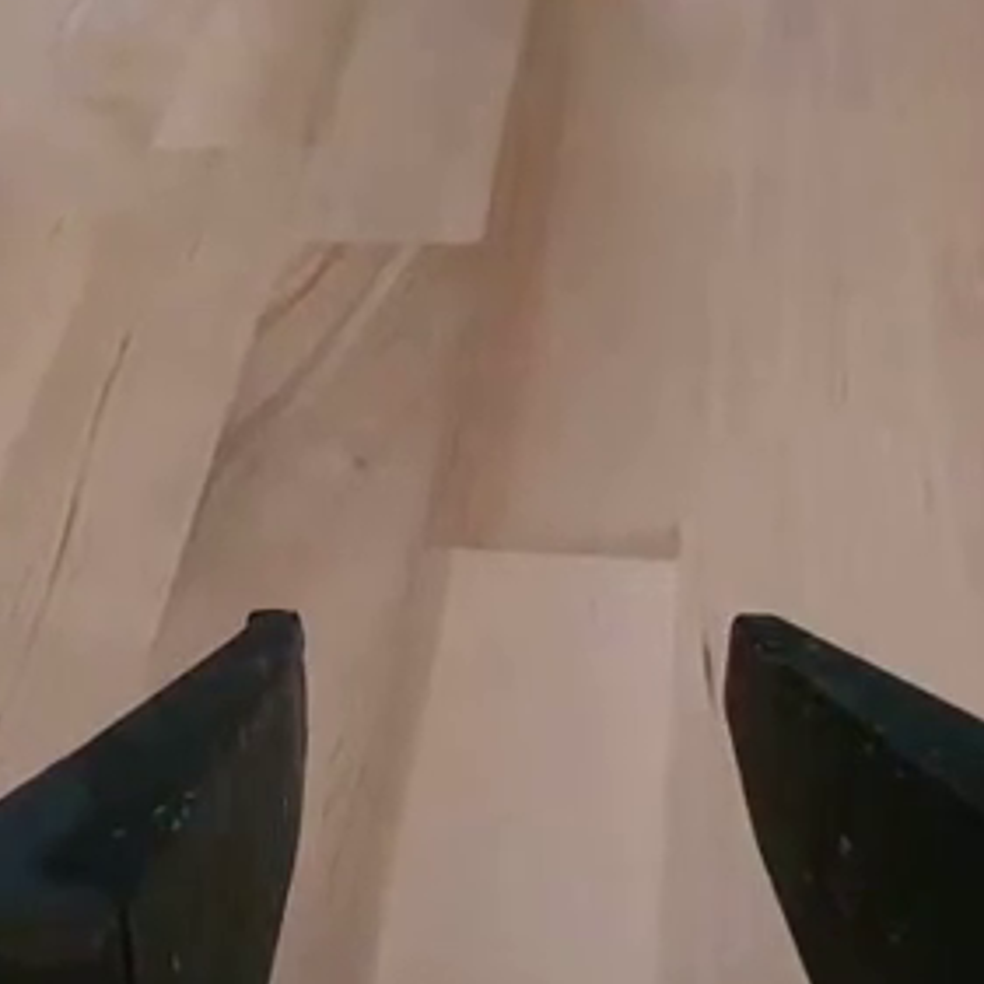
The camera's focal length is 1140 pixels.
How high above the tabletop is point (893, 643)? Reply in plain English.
It's 0 centimeters up.
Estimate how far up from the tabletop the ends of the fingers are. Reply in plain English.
The tips are 8 centimeters up.
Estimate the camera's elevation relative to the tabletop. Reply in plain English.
It's 18 centimeters up.
